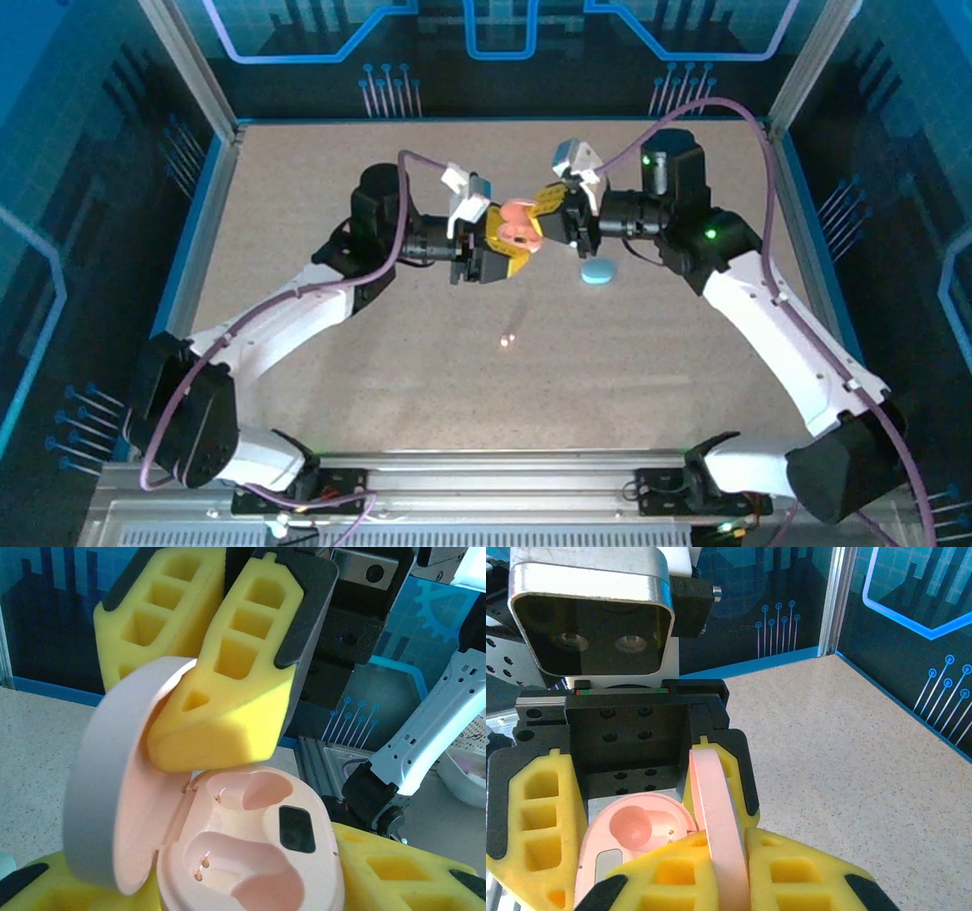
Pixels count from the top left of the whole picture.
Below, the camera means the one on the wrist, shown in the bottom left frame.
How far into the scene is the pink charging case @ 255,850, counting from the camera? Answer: ~6.5 cm
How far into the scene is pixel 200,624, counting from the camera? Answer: ~8.5 cm
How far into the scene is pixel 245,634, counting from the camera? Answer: ~7.2 cm
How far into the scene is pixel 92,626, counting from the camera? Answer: ~62.9 cm
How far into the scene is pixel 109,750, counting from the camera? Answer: ~4.8 cm
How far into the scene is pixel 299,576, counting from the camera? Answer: ~7.9 cm
